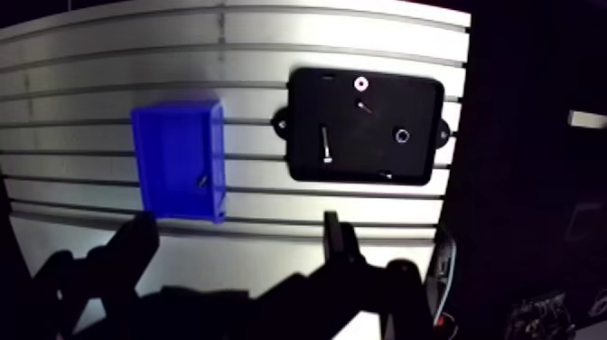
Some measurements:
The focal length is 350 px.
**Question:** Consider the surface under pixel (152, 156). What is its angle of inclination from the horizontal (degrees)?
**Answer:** 89

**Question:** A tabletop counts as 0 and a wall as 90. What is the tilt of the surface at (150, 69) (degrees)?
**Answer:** 0

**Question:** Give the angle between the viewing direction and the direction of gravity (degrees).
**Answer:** 21

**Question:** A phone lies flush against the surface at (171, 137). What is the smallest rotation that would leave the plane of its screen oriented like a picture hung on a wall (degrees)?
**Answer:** 89

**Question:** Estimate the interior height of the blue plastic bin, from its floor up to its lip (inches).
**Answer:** 2.8

